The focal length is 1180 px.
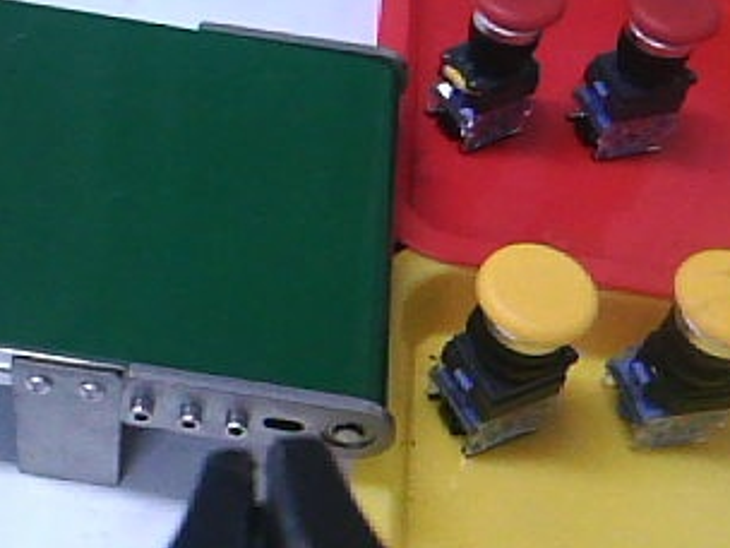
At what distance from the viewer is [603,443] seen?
0.432 meters

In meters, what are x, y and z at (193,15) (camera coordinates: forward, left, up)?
(0.536, 0.079, 0.119)

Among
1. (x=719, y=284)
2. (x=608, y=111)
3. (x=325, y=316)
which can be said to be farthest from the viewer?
(x=608, y=111)

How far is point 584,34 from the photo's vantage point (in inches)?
22.38

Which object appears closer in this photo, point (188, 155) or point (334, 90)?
point (188, 155)

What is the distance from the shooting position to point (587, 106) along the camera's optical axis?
506mm

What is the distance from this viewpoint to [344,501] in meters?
0.100

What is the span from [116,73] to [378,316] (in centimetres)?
13.0

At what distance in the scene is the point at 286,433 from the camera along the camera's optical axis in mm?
352

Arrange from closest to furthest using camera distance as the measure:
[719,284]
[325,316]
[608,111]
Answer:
[325,316] < [719,284] < [608,111]

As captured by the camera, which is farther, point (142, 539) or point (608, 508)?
point (608, 508)

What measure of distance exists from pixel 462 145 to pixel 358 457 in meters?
0.184

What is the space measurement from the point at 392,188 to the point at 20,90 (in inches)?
5.20

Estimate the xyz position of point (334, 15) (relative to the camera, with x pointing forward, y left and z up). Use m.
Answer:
(0.552, 0.014, 0.121)

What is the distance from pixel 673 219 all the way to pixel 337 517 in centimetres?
42.8

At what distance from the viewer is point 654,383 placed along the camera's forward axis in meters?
0.414

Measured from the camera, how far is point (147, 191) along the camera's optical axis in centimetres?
37.9

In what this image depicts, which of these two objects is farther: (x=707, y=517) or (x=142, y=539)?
(x=707, y=517)

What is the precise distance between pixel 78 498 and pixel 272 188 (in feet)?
0.396

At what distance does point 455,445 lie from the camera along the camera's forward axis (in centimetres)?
42.1

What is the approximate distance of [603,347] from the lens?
0.450 metres

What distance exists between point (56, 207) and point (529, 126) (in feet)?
0.764

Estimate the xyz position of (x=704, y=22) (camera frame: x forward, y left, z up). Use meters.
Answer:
(0.464, -0.129, 0.096)
